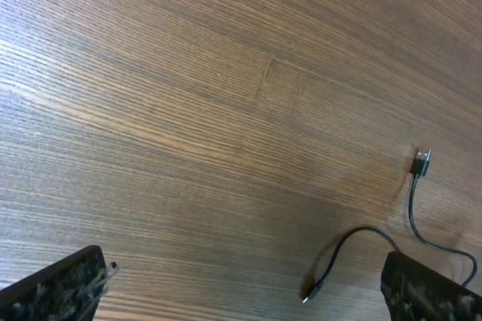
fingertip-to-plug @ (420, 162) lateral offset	right 18.4 centimeters
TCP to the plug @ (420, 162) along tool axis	20.4 centimeters
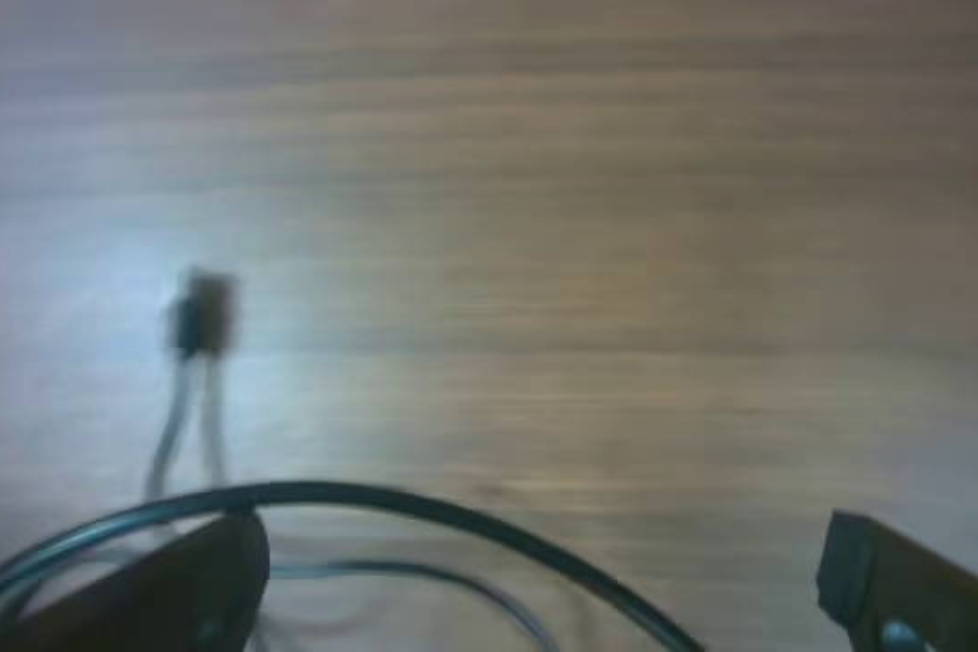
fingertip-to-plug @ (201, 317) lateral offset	left 12.5 centimeters
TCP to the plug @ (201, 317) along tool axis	11.6 centimeters
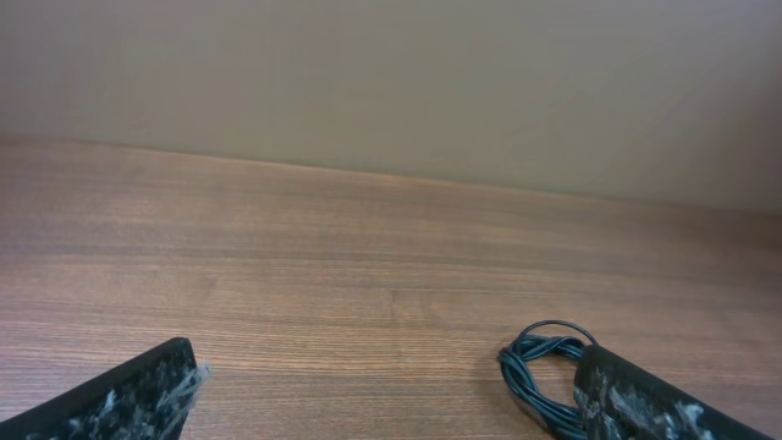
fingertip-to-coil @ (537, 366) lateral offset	right 12.3 centimeters
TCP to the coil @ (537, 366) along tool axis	17.6 centimeters
